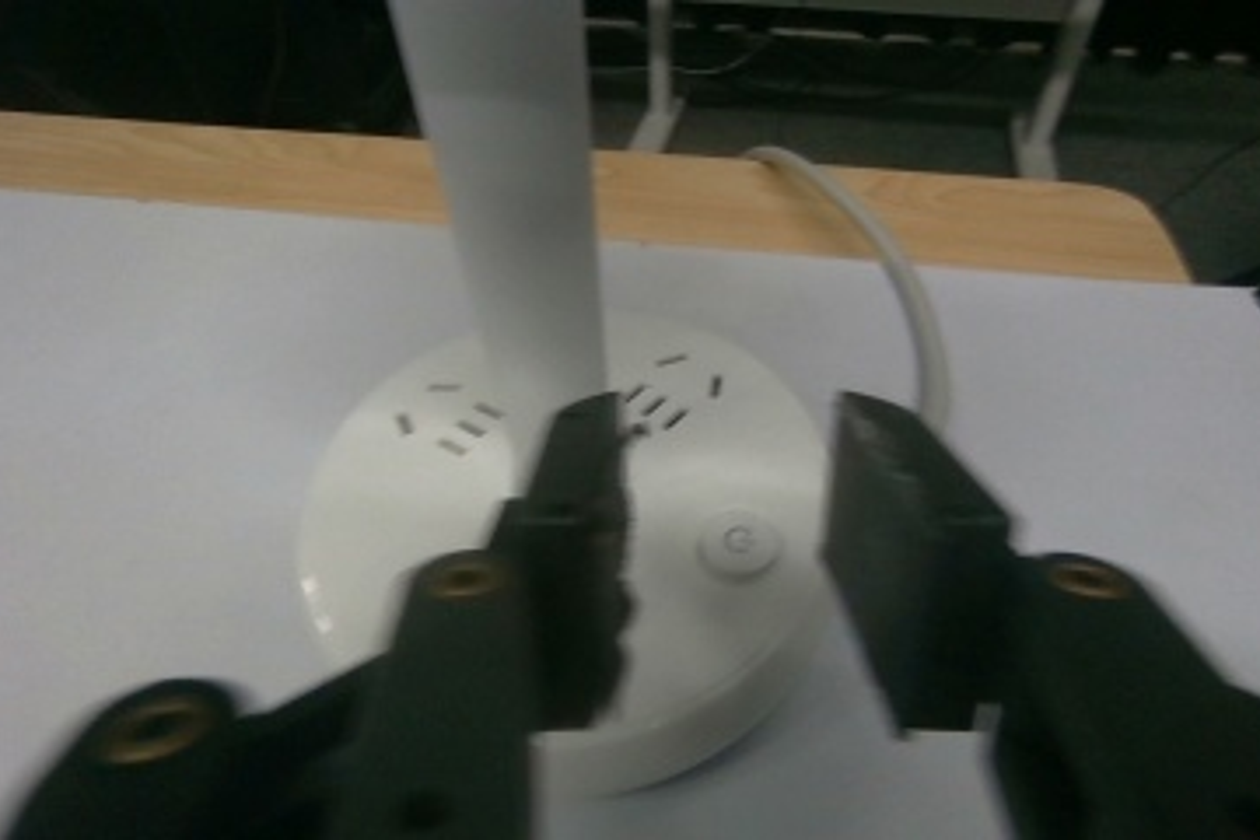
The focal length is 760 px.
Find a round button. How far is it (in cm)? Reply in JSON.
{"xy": [740, 537], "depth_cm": 15.5}
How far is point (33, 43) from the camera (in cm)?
115.9
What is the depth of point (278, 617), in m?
0.178
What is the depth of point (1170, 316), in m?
0.244
